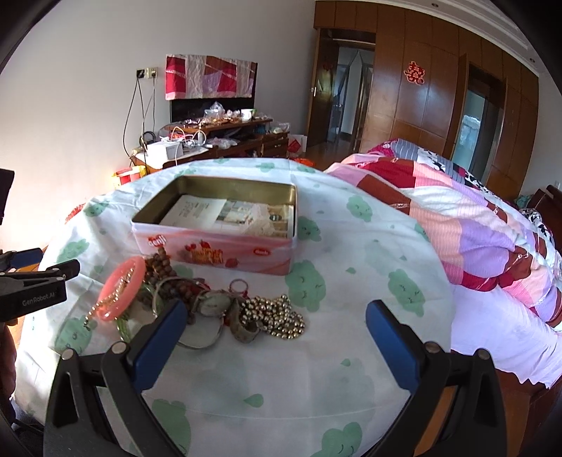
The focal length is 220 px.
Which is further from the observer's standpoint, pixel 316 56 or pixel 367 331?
pixel 316 56

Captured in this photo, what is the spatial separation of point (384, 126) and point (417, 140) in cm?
49.1

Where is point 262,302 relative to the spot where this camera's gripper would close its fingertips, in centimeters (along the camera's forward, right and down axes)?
(5.4, -1.2, 1.9)

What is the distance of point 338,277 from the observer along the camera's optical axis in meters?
0.232

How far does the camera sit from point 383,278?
0.229 meters

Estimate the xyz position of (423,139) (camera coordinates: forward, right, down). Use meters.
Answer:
(2.128, 1.979, -1.337)

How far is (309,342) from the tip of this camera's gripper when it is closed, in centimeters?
6.9

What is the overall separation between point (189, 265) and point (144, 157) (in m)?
1.344

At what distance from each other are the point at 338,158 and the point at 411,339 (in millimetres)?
3355

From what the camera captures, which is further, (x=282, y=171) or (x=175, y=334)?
(x=282, y=171)

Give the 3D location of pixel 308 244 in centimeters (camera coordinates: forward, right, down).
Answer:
(28.0, 4.5, 0.7)

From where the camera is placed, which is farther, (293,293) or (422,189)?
(422,189)

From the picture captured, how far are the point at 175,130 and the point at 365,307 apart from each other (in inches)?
64.65

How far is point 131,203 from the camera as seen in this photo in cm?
32.1

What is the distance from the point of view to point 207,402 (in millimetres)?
114

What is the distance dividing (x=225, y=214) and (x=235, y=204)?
3.4cm

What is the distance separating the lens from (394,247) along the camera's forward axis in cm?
27.5

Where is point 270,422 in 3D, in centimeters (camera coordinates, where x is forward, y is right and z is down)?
(10.6, -0.2, 12.3)

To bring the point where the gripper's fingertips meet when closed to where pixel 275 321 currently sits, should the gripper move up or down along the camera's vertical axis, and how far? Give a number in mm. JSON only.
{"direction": "down", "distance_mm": 33}

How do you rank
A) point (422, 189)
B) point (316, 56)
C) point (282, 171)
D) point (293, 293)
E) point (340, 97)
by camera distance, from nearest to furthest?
1. point (293, 293)
2. point (282, 171)
3. point (422, 189)
4. point (316, 56)
5. point (340, 97)

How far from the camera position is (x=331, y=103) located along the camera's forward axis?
328.9 cm

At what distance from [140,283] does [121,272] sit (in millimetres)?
65

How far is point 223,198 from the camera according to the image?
35.3 centimetres

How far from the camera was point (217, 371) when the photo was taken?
0.456ft

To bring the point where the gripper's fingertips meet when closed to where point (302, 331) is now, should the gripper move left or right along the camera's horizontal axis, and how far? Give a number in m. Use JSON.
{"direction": "right", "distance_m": 0.024}

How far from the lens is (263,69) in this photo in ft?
5.834

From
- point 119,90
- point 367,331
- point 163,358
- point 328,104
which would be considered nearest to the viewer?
point 163,358
